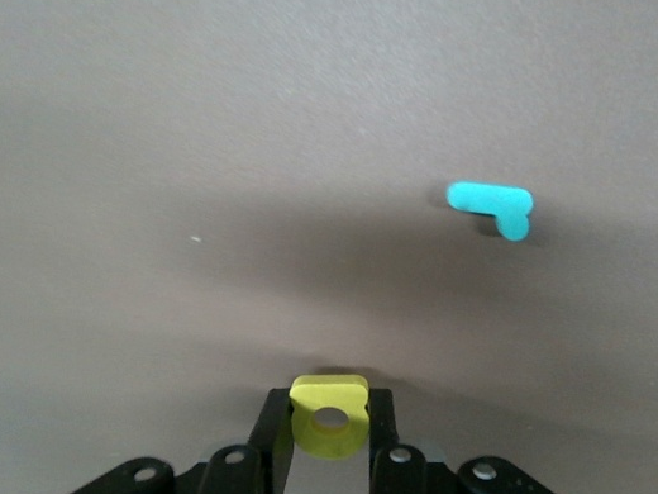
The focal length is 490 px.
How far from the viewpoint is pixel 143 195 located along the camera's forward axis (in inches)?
6.63

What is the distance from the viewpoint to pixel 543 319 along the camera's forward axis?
0.16 meters

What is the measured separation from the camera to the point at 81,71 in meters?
0.16

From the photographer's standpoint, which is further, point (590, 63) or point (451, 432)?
point (451, 432)

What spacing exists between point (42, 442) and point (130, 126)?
12.7 cm

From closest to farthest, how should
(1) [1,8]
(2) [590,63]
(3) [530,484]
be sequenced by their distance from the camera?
1. (3) [530,484]
2. (2) [590,63]
3. (1) [1,8]

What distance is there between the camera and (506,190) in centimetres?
14.3

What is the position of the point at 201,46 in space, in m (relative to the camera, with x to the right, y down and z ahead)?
(-0.040, -0.063, 0.155)

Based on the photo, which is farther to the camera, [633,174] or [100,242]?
[100,242]

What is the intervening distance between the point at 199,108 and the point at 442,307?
0.10m

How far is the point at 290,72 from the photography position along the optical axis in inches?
6.01

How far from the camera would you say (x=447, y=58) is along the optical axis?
0.475ft

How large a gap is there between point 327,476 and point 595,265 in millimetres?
120

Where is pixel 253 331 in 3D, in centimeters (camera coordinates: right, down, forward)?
(-2.6, 2.9, 17.3)

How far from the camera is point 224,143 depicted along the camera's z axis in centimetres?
16.0

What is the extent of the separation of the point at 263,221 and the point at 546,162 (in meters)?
0.09

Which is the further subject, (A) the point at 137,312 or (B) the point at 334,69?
(A) the point at 137,312

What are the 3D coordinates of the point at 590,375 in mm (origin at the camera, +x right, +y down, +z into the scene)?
(87, 43, 159)

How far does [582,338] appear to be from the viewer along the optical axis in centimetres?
15.7

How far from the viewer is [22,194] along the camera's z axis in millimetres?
175

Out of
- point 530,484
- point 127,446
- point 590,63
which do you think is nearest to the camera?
point 530,484

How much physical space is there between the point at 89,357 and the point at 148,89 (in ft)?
0.32

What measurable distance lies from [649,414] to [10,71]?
242 mm
